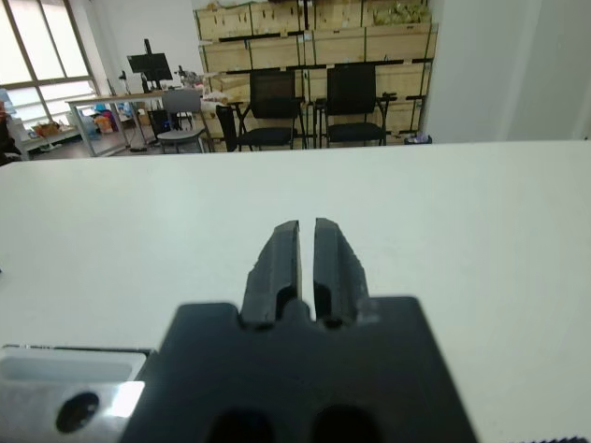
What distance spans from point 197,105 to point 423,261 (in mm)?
2855

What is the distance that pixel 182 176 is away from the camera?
565 millimetres

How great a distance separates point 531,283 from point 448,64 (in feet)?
8.66

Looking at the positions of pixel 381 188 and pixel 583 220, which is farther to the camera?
pixel 381 188

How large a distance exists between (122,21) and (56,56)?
4.096ft

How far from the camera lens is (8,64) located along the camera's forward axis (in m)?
3.66

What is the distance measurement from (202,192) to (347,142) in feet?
7.46

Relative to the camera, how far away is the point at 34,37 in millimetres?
3905

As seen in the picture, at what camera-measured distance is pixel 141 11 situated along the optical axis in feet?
12.44

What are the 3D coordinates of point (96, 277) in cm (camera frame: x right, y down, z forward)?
(-19.4, 5.5, 27.4)

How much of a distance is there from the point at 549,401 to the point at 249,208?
348 mm

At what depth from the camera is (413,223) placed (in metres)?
0.32

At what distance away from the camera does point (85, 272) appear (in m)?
0.28

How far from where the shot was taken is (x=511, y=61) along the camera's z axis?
6.798 ft

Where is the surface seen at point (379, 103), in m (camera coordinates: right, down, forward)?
(0.734, -1.033, 2.462)

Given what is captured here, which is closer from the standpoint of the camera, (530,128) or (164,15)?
(530,128)

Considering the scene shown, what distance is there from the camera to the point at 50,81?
414.1cm

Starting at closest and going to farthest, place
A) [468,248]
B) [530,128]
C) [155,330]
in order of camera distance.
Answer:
[155,330] → [468,248] → [530,128]

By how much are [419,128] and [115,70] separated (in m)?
4.31

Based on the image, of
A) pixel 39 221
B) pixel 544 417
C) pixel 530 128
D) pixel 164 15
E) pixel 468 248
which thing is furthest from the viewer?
pixel 164 15

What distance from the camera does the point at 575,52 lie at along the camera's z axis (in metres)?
1.88

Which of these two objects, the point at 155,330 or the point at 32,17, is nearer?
the point at 155,330

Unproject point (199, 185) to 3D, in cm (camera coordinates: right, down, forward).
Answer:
(-17.1, -6.4, 50.7)
